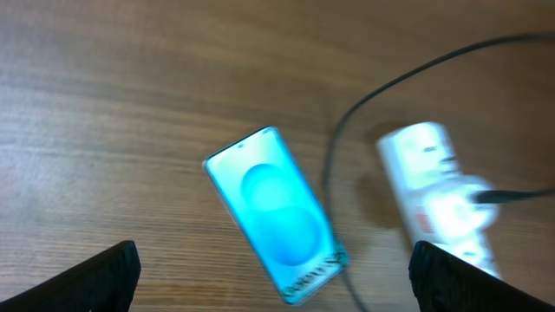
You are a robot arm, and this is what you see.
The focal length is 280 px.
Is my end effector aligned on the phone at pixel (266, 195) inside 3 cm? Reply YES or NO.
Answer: NO.
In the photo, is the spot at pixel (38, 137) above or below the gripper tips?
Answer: In the photo, the spot at pixel (38, 137) is above the gripper tips.
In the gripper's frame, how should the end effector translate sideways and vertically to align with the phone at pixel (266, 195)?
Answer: It's 9 mm left and 67 mm down in the gripper's frame.
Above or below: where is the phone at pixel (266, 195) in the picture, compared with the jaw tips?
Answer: In the picture, the phone at pixel (266, 195) is above the jaw tips.
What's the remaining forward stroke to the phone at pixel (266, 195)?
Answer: Around 136 mm forward.
